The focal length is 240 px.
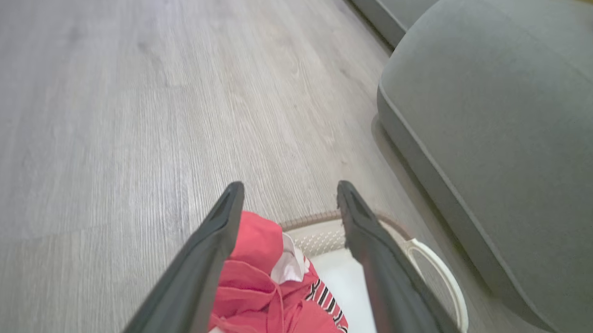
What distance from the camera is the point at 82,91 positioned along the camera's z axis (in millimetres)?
485

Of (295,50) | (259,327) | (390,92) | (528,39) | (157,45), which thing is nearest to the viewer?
(259,327)

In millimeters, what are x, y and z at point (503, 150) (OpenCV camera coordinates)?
(292, -23, 321)

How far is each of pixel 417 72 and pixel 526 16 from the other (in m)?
0.162

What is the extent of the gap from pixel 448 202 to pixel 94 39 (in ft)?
2.949

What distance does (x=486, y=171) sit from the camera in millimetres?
345

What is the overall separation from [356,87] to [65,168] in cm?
69.6

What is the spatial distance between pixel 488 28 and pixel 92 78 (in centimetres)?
76.1

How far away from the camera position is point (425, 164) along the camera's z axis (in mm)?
446

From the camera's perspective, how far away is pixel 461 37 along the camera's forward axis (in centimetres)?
34.9

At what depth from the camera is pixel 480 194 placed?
1.180 ft

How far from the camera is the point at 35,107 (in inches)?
17.42

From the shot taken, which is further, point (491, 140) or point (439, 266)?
point (491, 140)

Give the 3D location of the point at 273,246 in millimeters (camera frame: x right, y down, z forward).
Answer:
(-25, 86, 256)

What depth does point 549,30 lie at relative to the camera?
28.8 centimetres

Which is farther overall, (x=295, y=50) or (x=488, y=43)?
(x=295, y=50)

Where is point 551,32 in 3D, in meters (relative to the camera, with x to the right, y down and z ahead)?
(0.342, -0.179, 0.286)

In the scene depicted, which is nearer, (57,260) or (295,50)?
(57,260)

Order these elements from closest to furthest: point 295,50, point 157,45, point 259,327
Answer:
1. point 259,327
2. point 157,45
3. point 295,50

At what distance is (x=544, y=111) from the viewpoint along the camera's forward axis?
0.276 m

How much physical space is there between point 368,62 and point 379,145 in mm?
356

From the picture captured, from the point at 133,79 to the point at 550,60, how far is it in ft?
2.456

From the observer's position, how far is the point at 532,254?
31.0 centimetres
